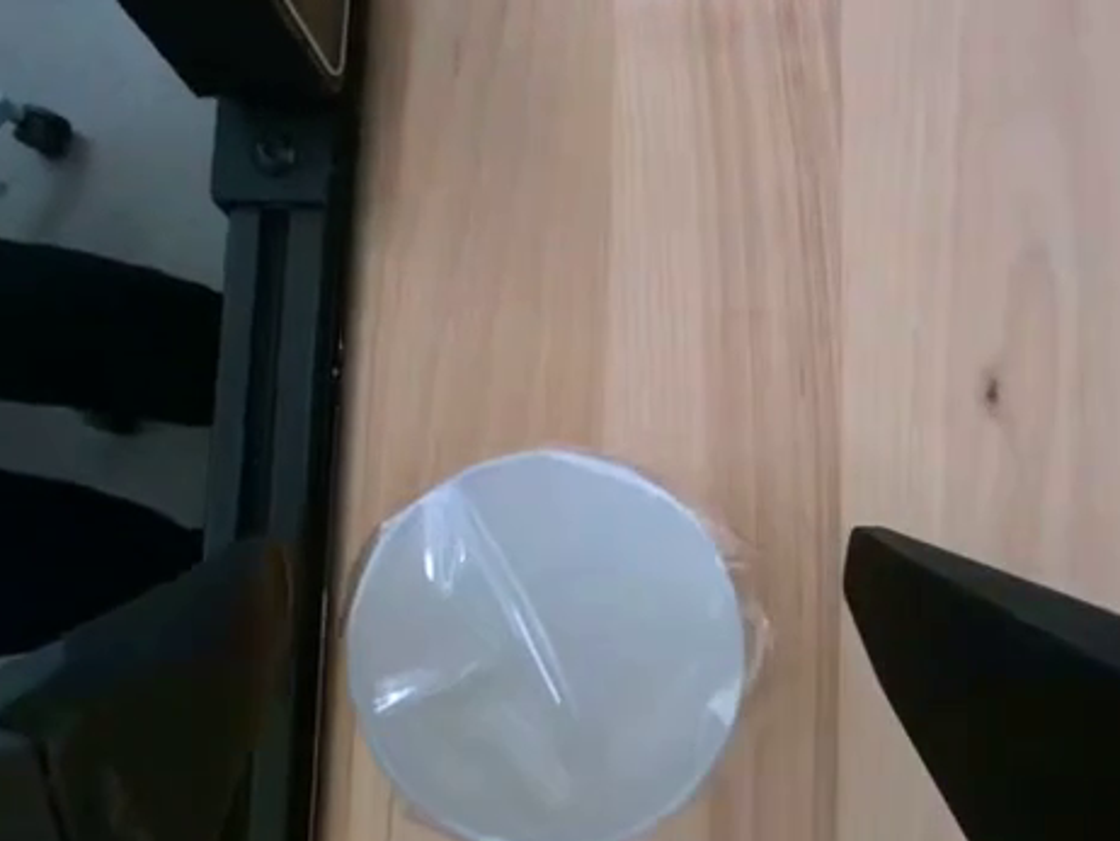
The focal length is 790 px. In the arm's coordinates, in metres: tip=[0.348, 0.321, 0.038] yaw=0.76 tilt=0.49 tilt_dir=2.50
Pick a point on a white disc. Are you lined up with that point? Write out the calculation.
White disc: at (546, 653)
Spot straight below the gripper: (575, 572)
Error right in the picture ≈ -0.003 m
Error up in the picture ≈ -0.007 m
Picture right, in the arm's axes = (cos(yaw), sin(yaw)) = (cos(0.76), sin(0.76)) = (0.725, 0.689)
Picture up, in the arm's axes = (-sin(yaw), cos(yaw)) = (-0.689, 0.725)
Move = error right × picture right + error up × picture up = -0.003 × (0.725, 0.689) + (-0.007) × (-0.689, 0.725) = (0.003, -0.007) m
New position = tip + move = (0.348, 0.321) + (0.003, -0.007) = (0.351, 0.314) m
Length of the move = √(0.003² + (-0.007)²) = 0.008 m
Lined up (within 0.02 m)? 0.008 < 0.02, so yes
